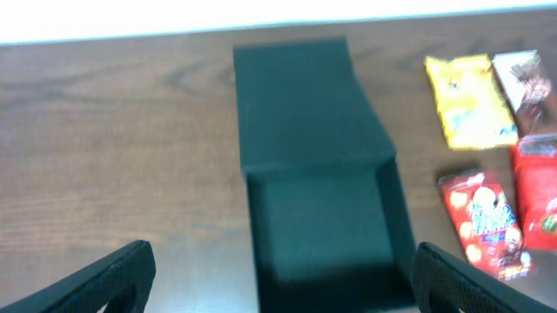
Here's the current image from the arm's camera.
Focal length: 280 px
How wide is the red packet at (479, 208), so I know how far to open the claw? (Unit: m) Return JSON. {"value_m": 0.075}
How far is the box at (335, 247) from where the picture was taken? (Unit: m) Return JSON. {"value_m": 0.404}
